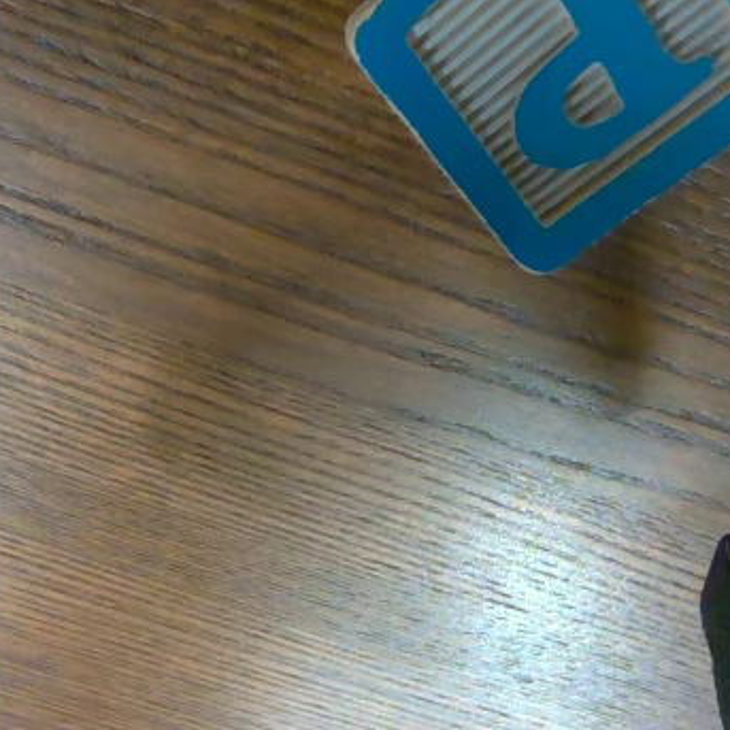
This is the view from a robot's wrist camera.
Relative to the gripper, is the blue-faced wooden letter cube seen at (577,77) positioned on the left or the right in this image? Answer: right
For the gripper to avoid the blue-faced wooden letter cube seen at (577,77), is the correct image-space direction down or up? Answer: down
